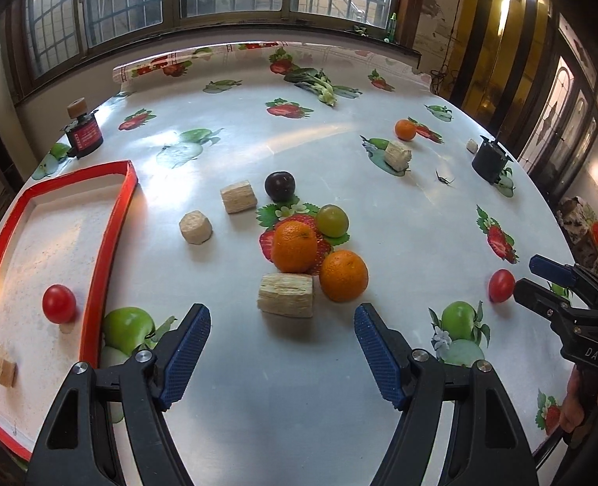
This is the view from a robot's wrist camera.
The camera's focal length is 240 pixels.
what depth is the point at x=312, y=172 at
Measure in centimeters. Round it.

25 cm

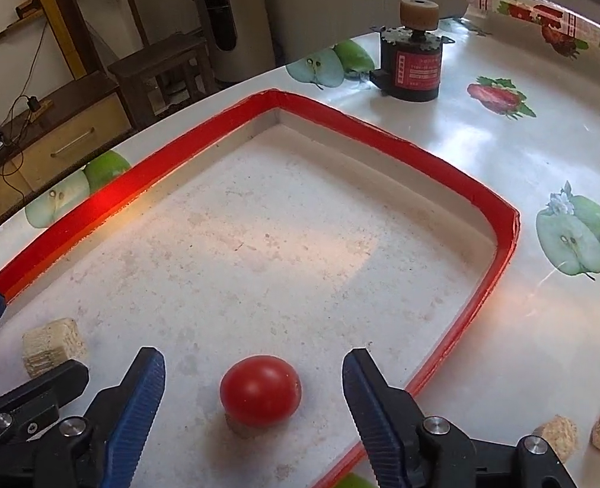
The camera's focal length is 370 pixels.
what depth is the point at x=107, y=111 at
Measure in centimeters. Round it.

142 cm

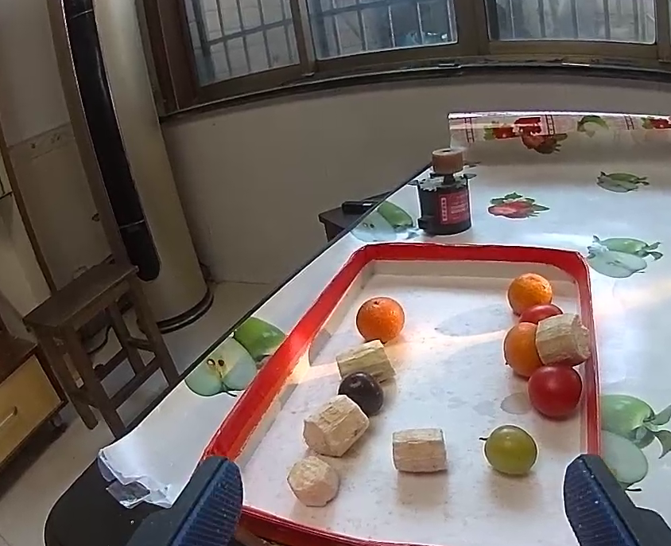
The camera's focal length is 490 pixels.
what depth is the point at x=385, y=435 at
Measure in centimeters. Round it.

28 cm

